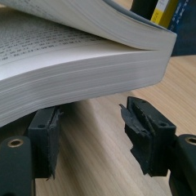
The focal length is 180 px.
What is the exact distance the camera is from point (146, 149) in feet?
0.263

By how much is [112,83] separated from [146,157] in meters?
0.052

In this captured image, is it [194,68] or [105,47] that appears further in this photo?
[194,68]

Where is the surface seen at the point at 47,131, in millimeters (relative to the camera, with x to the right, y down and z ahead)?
(-20, 13, 68)

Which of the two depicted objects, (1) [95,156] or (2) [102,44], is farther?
(1) [95,156]

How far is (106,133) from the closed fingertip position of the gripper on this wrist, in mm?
53

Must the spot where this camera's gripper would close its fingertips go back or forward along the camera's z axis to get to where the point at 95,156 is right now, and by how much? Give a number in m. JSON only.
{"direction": "forward", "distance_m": 0.030}

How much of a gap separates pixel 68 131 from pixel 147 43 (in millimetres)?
93

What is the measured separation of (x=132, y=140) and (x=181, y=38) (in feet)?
0.620

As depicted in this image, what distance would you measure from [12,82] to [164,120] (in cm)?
7.6

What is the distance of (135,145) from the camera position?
3.52 inches

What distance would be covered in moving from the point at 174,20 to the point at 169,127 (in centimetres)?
18.9

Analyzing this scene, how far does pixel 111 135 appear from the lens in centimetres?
15.7

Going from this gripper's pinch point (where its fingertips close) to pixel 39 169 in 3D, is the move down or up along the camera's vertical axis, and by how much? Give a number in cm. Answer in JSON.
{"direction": "down", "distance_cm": 2.3}

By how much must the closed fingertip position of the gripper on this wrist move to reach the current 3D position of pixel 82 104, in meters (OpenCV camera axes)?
(-0.011, 0.000, 0.062)

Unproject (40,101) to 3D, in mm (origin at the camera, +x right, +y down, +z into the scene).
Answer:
(-31, 2, 91)

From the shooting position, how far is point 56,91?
0.099 metres

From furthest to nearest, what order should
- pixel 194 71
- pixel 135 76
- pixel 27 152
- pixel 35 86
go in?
pixel 194 71, pixel 135 76, pixel 35 86, pixel 27 152

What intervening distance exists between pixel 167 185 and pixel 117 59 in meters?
0.100

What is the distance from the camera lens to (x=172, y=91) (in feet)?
0.671

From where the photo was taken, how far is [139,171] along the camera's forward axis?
0.140 metres

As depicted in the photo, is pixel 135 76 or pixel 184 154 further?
pixel 135 76

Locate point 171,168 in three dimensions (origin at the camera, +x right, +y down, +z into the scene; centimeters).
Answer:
(2.9, 2.8, 7.4)

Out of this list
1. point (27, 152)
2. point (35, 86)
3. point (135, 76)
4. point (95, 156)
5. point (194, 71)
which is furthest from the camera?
point (194, 71)

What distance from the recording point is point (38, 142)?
2.68 inches

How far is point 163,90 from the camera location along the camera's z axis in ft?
0.668

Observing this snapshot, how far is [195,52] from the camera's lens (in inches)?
10.04
